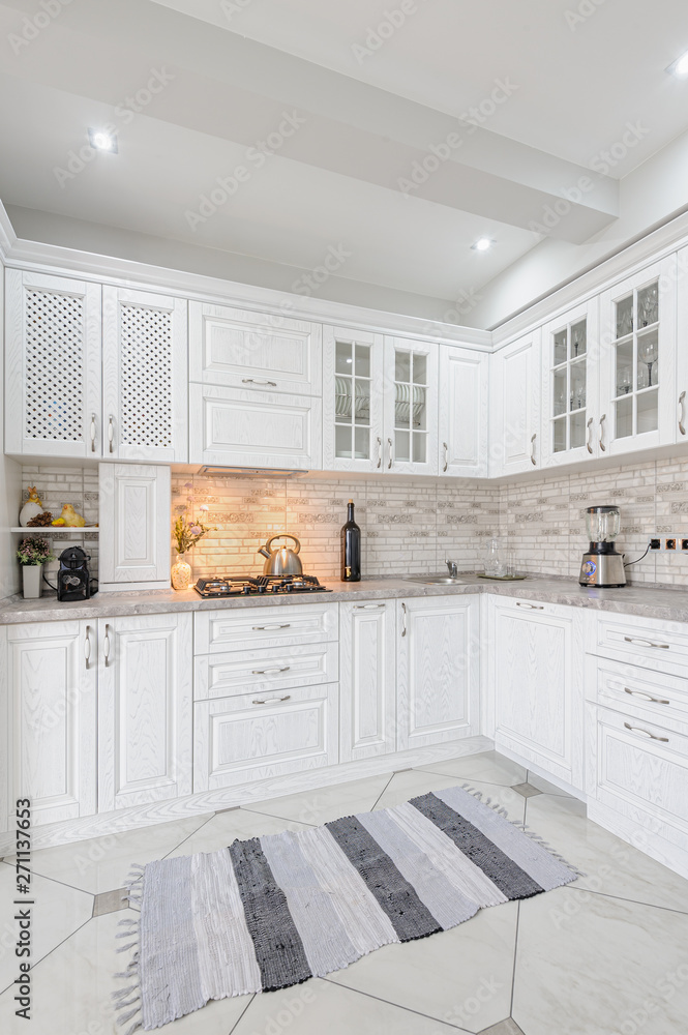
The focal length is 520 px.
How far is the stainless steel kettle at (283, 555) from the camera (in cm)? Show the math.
Opposite edges: (258, 551), (299, 551)
Physical span ≈ 22.7 cm
Span in the image = 299 − 258 = 41 px
Depth = focal length × physical span ÷ span in the image = 520 × 22.7 ÷ 41 = 287.9 cm
